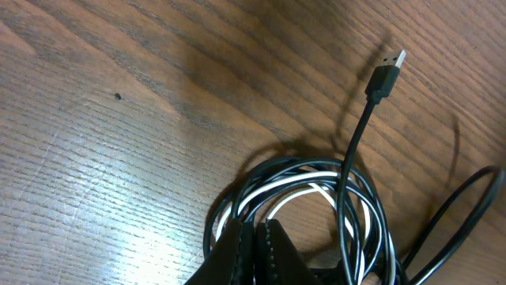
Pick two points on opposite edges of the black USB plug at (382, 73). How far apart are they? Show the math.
True size ≈ 1.4 cm
Opposite edges: (374, 70), (395, 80)
Size in the image = √((395 − 374)² + (80 − 70)²) = 23 px
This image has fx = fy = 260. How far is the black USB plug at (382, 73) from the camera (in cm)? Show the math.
Depth = focal length × true size ÷ size in the image = 260 × 1.4 ÷ 23 = 15.8 cm
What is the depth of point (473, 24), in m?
0.185
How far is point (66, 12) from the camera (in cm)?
12.3
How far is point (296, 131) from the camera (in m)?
0.167
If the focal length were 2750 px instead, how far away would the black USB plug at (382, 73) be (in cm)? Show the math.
Depth = focal length × true size ÷ size in the image = 2750 × 1.4 ÷ 23 = 167.4 cm
